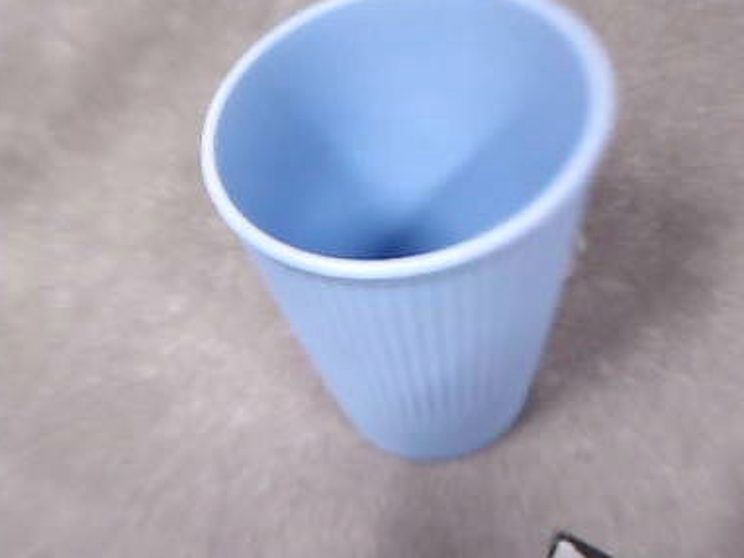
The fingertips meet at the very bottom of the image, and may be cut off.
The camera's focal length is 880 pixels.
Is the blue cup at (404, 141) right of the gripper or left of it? right
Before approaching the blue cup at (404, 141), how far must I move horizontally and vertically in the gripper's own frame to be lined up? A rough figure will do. right by 4 centimetres / up by 5 centimetres
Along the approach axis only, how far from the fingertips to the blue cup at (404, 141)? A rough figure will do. 12 centimetres
